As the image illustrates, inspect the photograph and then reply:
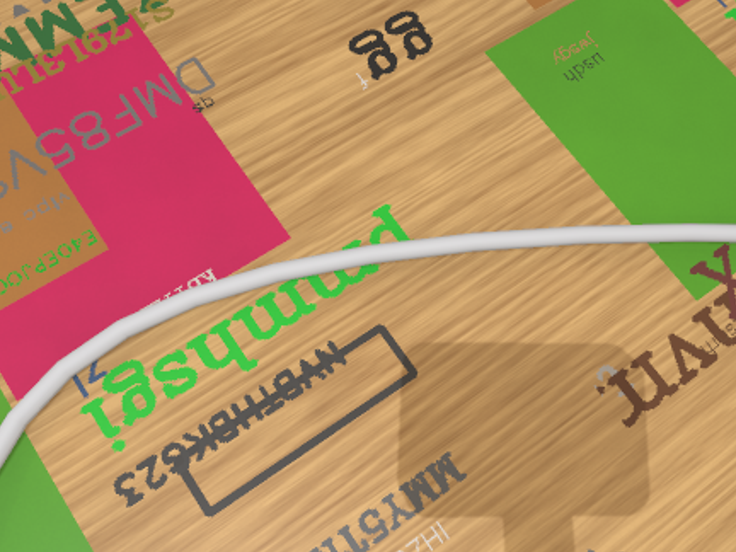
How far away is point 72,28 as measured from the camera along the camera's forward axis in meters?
0.247

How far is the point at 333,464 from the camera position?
199mm

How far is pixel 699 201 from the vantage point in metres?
0.227

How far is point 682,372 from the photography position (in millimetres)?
207

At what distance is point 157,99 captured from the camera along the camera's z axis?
23.8cm

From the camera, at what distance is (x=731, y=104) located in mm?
240

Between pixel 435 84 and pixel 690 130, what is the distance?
0.080 metres

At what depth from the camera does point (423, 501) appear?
0.195 meters

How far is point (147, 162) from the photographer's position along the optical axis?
0.756ft

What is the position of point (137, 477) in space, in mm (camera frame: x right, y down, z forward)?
(-57, 50, 198)

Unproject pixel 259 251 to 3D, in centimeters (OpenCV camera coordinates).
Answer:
(-3.0, -0.7, 22.0)

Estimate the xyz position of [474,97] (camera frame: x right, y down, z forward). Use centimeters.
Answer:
(3.3, -5.4, 24.0)

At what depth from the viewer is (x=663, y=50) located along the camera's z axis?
24.7cm
